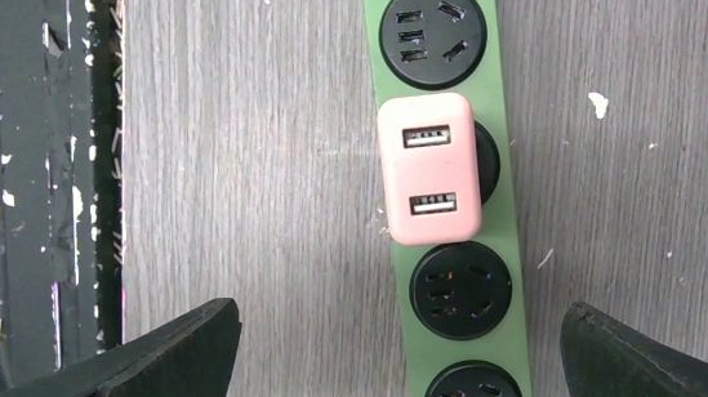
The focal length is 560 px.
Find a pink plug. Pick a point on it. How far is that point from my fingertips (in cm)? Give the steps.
Where the fingertips would meet: at (394, 314), depth ≈ 14.9 cm
Pink plug: at (426, 123), depth ≈ 14.7 cm
Forward = object depth - fingertip depth = 14.7 - 14.9 = -0.2 cm
Right of the fingertips ≈ 0.8 cm
Down from the fingertips ≈ -5.1 cm
Straight-line distance = sqrt(forward^2 + right^2 + down^2) = sqrt((-0.2)^2 + 0.8^2 + (-5.1)^2) = 5.2 cm
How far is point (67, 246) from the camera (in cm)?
23.2
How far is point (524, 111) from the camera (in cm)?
22.1
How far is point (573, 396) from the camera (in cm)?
13.9
